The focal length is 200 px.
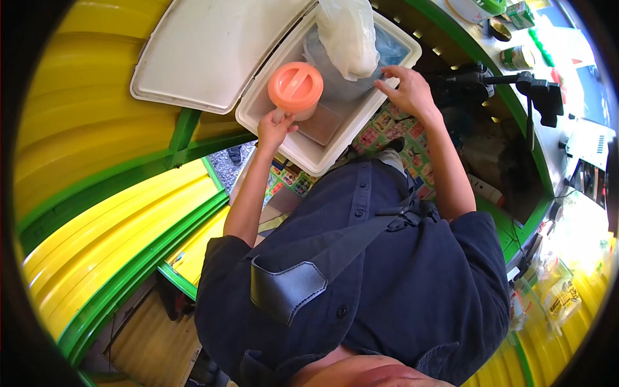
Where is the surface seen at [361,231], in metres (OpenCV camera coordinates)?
(0.056, 0.058, 0.251)

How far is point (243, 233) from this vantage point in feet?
1.368

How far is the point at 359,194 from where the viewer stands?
330 millimetres

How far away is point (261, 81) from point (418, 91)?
396mm

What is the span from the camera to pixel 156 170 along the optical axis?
50.8 cm

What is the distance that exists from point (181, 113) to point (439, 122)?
2.113 feet

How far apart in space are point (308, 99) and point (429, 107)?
0.927 ft

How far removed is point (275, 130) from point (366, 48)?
28.8cm

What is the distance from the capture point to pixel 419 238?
0.202 meters

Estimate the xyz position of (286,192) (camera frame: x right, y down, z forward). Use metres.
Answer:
(-0.214, 0.039, 1.357)

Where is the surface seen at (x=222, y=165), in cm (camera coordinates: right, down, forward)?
(-84.7, -19.2, 161.1)

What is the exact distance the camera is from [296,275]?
19.2 cm

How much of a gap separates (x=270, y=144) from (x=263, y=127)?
0.180ft

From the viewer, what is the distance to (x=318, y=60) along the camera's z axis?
46.0cm

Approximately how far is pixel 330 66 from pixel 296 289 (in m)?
0.525

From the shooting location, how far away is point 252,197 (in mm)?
432

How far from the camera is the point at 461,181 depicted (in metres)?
0.303

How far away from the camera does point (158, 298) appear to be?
1.585 metres

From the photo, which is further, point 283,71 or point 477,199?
point 477,199
